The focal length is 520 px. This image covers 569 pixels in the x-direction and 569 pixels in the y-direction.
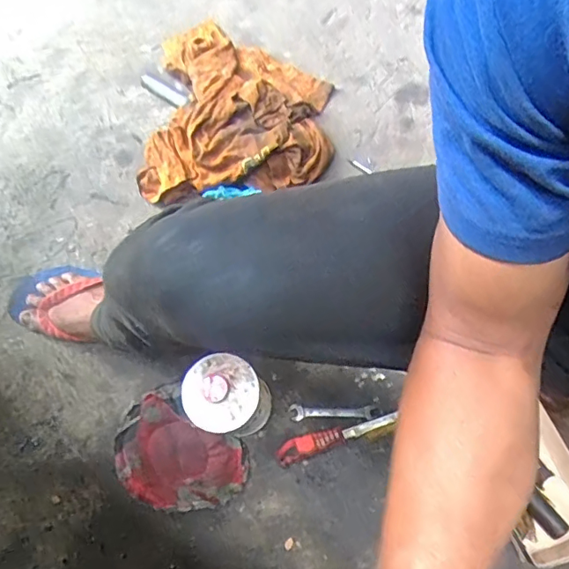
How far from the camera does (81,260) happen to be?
32.63 inches

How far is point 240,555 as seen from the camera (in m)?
0.687

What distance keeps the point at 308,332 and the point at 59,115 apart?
0.751 m

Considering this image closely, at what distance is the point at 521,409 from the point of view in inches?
12.76

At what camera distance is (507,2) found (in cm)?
20.6

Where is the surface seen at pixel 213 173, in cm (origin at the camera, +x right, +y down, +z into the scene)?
(-11.1, -17.3, 81.1)

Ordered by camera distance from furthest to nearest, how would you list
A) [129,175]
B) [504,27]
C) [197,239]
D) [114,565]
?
[129,175] > [114,565] > [197,239] > [504,27]

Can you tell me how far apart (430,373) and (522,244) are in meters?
0.108

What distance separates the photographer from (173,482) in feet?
2.317

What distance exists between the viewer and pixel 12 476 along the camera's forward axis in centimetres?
72.9

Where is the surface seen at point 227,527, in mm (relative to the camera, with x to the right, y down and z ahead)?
(-76, 325, 695)

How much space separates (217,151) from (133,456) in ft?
1.520

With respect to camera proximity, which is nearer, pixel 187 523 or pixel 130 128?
pixel 187 523

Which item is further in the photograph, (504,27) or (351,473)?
(351,473)

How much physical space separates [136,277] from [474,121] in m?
0.225

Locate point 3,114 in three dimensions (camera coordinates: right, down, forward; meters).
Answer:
(-0.498, -0.302, 0.919)

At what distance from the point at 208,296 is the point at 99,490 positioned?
524 millimetres

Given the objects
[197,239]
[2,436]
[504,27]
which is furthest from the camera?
[2,436]

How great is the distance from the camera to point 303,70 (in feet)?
3.015

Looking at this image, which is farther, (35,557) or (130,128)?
(130,128)

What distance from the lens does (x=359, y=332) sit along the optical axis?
1.212 ft

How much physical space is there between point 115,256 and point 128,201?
0.517 m

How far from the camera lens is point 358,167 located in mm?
844
